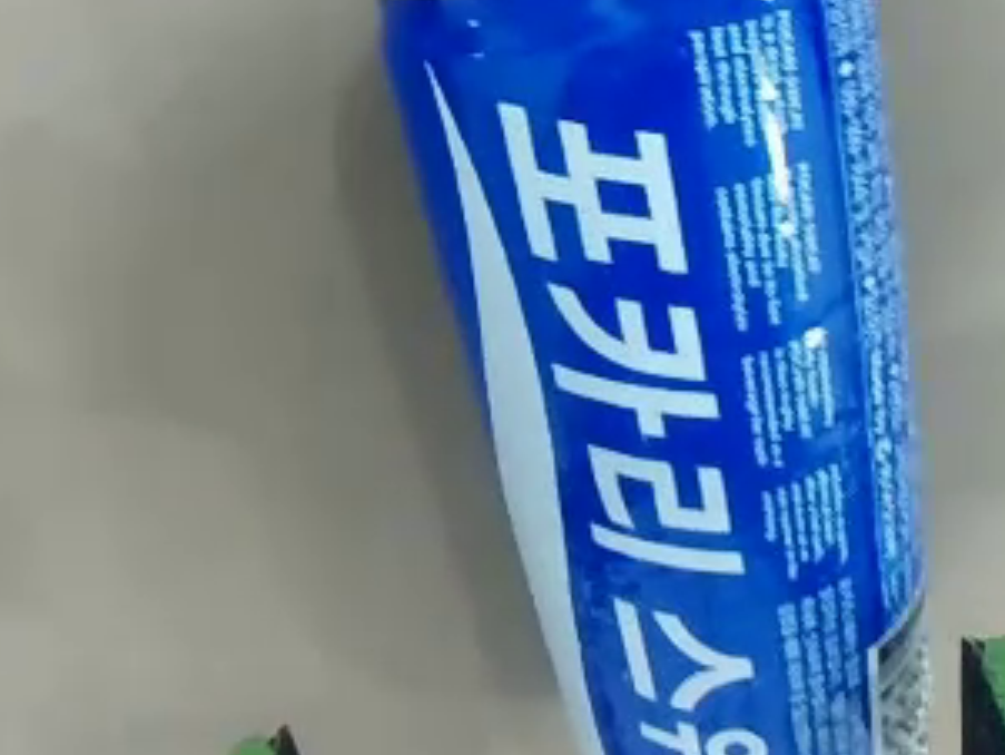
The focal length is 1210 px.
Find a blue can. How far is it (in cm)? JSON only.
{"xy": [636, 58], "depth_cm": 10.5}
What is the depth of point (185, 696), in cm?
18.9
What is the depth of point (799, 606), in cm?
13.2
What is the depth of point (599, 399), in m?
0.121
